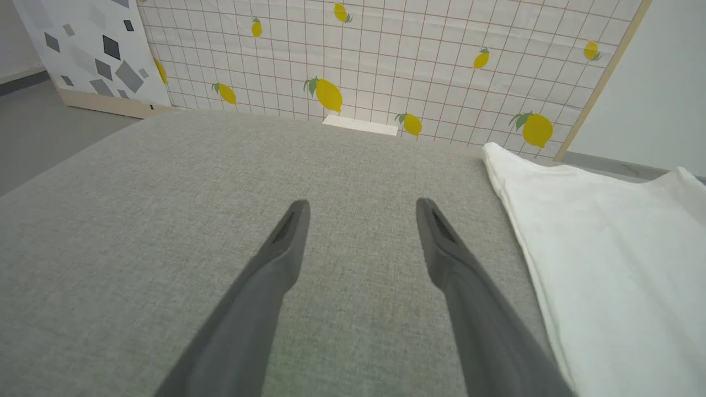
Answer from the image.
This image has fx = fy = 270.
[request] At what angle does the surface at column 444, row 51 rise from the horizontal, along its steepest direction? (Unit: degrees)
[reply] 89°
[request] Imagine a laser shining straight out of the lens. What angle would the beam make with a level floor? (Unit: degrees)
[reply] 40°
